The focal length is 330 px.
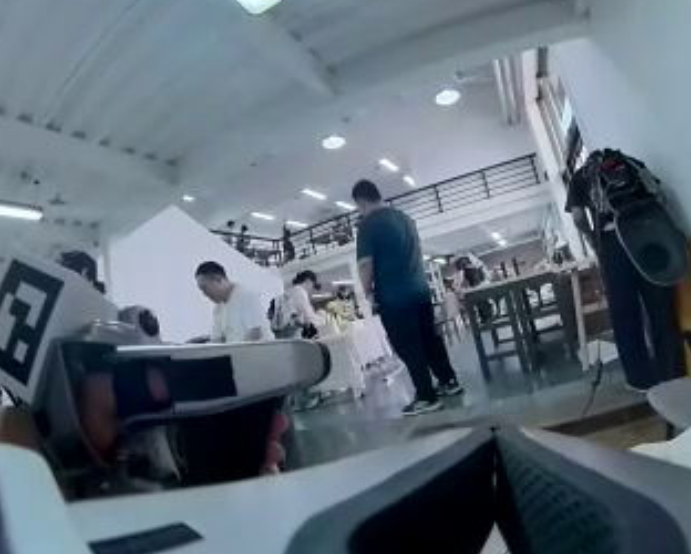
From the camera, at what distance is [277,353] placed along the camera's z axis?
0.186 meters

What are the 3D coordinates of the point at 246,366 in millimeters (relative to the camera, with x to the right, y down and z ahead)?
(-51, 45, 179)

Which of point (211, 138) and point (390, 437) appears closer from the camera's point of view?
point (390, 437)

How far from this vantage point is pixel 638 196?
1203 mm

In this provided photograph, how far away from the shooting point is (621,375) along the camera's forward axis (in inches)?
60.85

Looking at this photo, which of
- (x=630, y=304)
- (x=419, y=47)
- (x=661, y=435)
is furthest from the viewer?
(x=419, y=47)

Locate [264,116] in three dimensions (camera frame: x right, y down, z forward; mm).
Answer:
(-737, -1303, 2792)

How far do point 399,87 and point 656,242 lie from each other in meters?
2.070

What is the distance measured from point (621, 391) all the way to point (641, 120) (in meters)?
1.654

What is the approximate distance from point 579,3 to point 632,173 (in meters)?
1.310

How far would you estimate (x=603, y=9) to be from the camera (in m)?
1.247

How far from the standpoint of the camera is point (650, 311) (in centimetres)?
123.1

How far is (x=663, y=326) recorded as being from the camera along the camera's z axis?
1.177m

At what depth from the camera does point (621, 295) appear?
4.381ft

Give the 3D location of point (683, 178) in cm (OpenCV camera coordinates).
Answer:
(154.1, -48.9, 98.0)

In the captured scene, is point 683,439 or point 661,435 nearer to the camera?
point 683,439

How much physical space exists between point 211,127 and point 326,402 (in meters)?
2.843

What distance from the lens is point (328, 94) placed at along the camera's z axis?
2445 millimetres

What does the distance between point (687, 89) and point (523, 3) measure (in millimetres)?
1476

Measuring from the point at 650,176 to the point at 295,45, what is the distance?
2349mm

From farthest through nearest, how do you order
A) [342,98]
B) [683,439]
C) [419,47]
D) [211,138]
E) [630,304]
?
[211,138], [342,98], [419,47], [630,304], [683,439]

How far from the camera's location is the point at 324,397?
3658 mm
